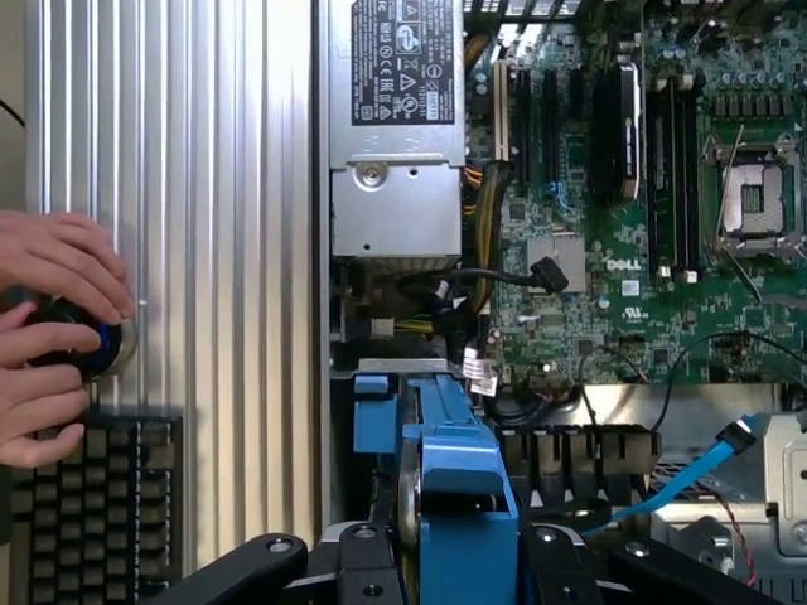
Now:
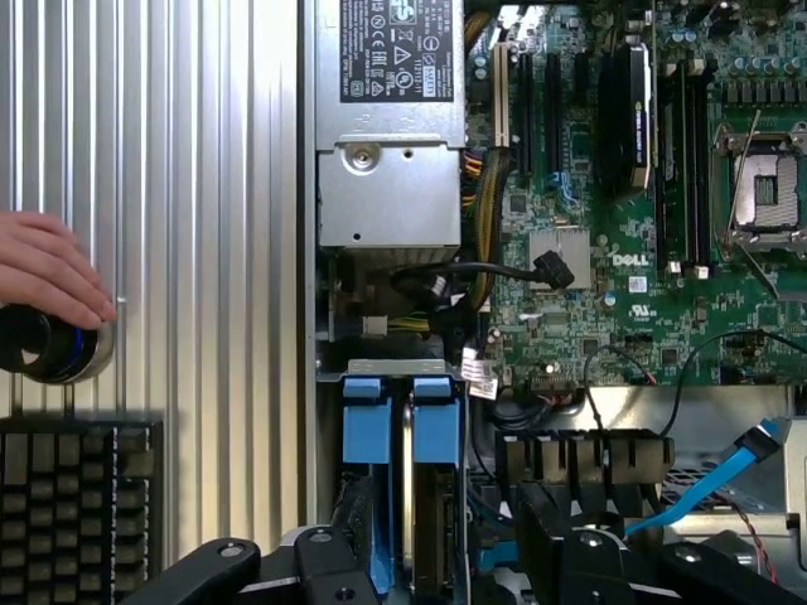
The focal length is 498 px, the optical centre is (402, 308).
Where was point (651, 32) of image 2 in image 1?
[640, 52]
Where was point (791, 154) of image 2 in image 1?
[776, 164]
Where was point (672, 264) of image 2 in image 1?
[663, 268]
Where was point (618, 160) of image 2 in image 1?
[610, 172]
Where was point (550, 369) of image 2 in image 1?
[547, 368]
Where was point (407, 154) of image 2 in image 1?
[413, 172]
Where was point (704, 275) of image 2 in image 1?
[693, 279]
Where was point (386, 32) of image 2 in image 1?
[393, 61]
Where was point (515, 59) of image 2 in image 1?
[514, 76]
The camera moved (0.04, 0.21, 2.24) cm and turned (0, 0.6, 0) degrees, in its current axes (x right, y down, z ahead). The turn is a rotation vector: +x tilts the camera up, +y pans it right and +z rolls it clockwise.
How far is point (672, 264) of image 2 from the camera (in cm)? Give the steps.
Same point in image 1: (663, 268)
Lens distortion: small
With the camera's turn undone = (663, 268) rotated by (0, -0.6, 0) degrees = (656, 268)
Shift in x = 656 − 672 = -16 px
Pixels from centre = 656 − 402 = 254 px
Depth = (focal length × move right − pixels from centre × move ahead) / shift = (498 × 0.04 − 254 × 2.24) / (-16) = (19.92 − 568.96) / (-16) = -549.04 / (-16) = 34.3 cm
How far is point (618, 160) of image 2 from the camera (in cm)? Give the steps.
Same point in image 1: (610, 172)
Lens distortion: small
With the camera's turn undone = (610, 172) rotated by (0, -0.6, 0) degrees = (604, 173)
Shift in x = 604 − 618 = -14 px
Pixels from centre = 604 − 402 = 202 px
Depth = (focal length × move right − pixels from centre × move ahead) / shift = (498 × 0.04 − 202 × 2.24) / (-14) = (19.92 − 452.48) / (-14) = -432.56 / (-14) = 30.9 cm
